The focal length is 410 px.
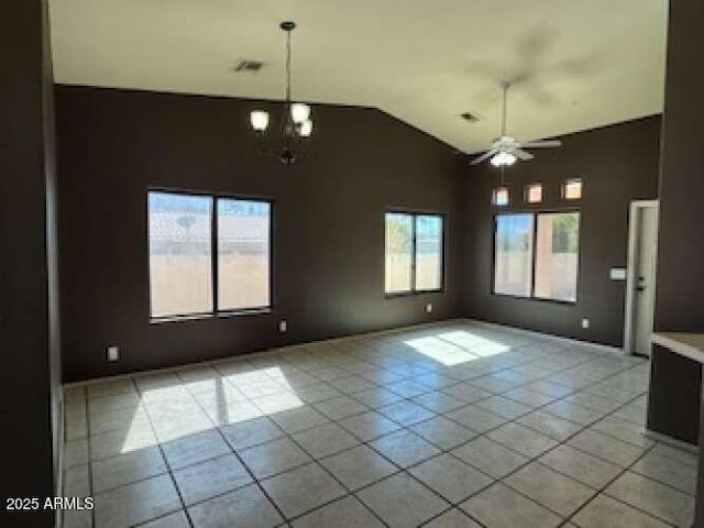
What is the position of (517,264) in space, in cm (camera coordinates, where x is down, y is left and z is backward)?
(1, -281, -701)

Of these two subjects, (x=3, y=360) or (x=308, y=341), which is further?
(x=308, y=341)

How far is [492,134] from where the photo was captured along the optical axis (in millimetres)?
6527

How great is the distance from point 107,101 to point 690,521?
580 cm

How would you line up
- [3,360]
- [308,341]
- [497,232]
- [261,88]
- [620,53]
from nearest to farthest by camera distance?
[3,360]
[620,53]
[261,88]
[308,341]
[497,232]

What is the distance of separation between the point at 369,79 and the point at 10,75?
3863 millimetres

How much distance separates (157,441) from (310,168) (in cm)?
390

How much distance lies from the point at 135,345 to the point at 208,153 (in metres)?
2.37

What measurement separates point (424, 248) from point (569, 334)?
105 inches

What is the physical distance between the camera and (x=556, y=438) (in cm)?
322

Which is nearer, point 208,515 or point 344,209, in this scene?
point 208,515

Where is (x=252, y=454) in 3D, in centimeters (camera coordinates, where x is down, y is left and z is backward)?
(136, 71, -295)

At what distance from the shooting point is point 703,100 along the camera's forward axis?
294cm

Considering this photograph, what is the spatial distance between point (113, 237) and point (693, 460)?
17.8 ft

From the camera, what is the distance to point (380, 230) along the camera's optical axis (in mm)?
6602

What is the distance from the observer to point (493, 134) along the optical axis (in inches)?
257

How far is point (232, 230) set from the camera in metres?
5.27

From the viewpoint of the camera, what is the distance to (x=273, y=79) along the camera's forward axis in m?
4.69

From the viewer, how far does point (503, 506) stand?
2391 millimetres

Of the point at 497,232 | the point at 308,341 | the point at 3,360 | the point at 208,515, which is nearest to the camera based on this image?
the point at 3,360

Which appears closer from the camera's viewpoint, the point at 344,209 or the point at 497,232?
the point at 344,209

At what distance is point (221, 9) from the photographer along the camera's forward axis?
3.25 metres

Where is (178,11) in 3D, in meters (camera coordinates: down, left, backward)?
(-1.97, 1.35, -3.22)
